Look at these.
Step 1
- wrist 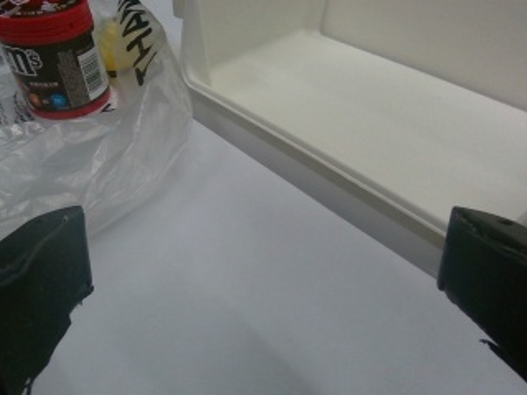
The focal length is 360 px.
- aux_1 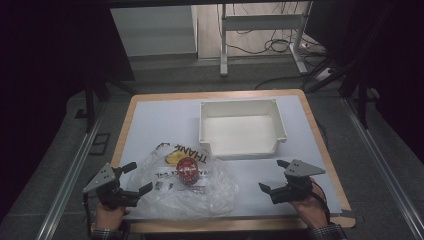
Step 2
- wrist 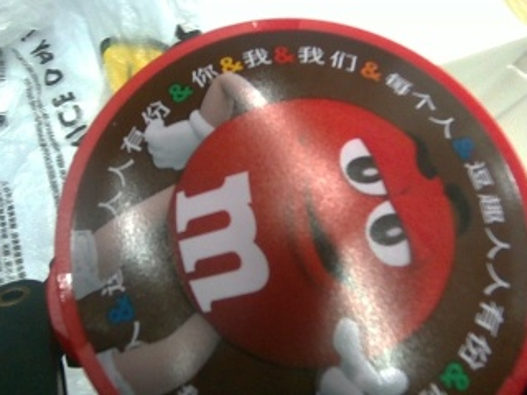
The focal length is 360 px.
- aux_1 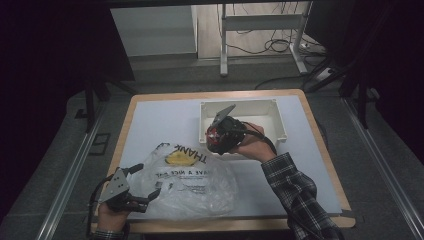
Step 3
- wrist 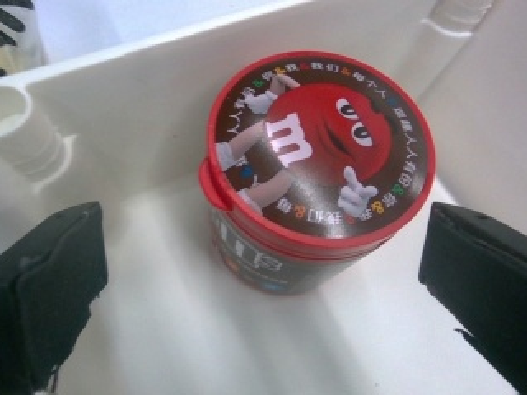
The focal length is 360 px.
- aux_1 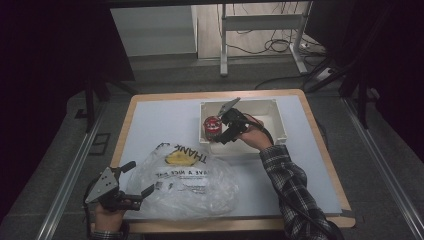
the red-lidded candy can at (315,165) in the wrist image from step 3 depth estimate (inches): 3.7
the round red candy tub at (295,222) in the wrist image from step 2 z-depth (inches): 2.4
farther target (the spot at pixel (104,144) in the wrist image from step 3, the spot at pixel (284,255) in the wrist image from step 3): spot at pixel (104,144) in the wrist image from step 3
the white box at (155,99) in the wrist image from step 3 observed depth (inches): 4.6
